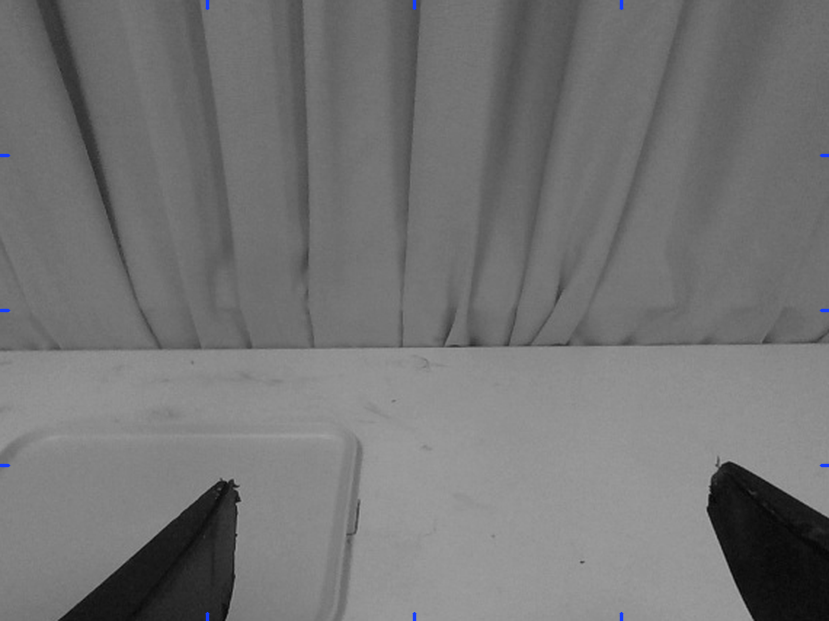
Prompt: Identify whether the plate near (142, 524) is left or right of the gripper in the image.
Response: left

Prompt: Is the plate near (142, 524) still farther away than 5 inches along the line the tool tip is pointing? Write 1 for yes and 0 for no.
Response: 1

